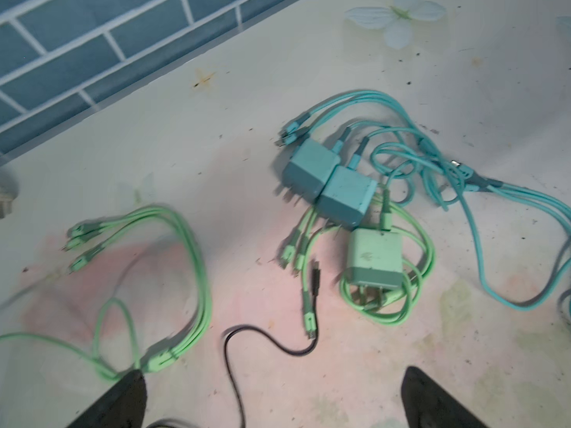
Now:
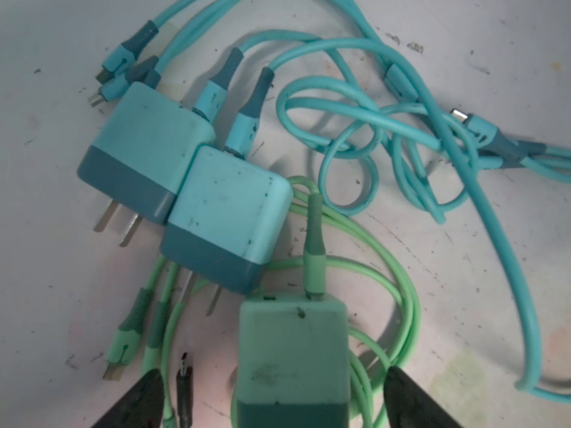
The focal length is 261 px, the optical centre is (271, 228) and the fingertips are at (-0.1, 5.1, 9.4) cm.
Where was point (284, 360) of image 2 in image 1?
[374, 251]
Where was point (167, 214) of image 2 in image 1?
[320, 192]
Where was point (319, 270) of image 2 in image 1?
[389, 220]
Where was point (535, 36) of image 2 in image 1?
[498, 130]
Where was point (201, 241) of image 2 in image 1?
[338, 203]
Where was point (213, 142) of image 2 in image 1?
[341, 164]
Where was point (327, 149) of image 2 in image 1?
[390, 173]
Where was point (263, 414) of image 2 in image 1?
[364, 271]
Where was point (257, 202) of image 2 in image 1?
[364, 188]
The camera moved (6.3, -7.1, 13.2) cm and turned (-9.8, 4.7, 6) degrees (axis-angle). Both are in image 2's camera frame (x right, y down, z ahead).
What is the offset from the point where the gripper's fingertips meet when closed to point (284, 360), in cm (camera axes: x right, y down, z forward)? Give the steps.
Same point in image 1: (374, 251)
Lens distortion: small
Without the rotation = (374, 251) rotated by (9.8, -4.7, -6) degrees = (350, 197)
Disparity in y = 197 - 360 = -163 px
Pixels from centre = 197 - 228 = -31 px
Depth = (focal length * move down - pixels from centre * move ahead) / disparity = (261 * (-7.1) - (-31) * 13.2) / (-163) = (-1853.1 - (-409.2)) / (-163) = -1443.9 / (-163) = 8.9 cm
Right of the camera: about 0.4 cm
Down from the camera: about 4.1 cm
From the fingertips = (right, down, depth) - fingertips = (0.4, 4.1, 8.9) - (-0.1, 5.1, 9.4) = (0.5, -1.0, -0.5) cm
If I closed now, would that point be between the fingertips? maybe
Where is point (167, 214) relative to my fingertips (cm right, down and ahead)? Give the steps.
Same point in image 1: (320, 192)
Lens distortion: small
Without the rotation = (320, 192) rotated by (9.8, -4.7, -6) degrees = (293, 142)
Disparity in x = 293 - 167 = 126 px
Pixels from centre = 293 - 271 = 22 px
Depth = (focal length * move right - pixels from centre * move ahead) / disparity = (261 * 6.3 - 22 * 13.2) / 126 = (1644.3 - 290.4) / 126 = 1353.9 / 126 = 10.7 cm
Right of the camera = (x - centre x) * depth / focal length = (167 - 271) * 10.7 / 261 = -4.3 cm
Down from the camera = (y - centre y) * depth / focal length = (214 - 228) * 10.7 / 261 = -0.6 cm
From the fingertips = (right, down, depth) - fingertips = (-4.3, -0.6, 10.7) - (-0.1, 5.1, 9.4) = (-4.2, -5.7, 1.3) cm
If I closed now, would that point be between the fingertips? no
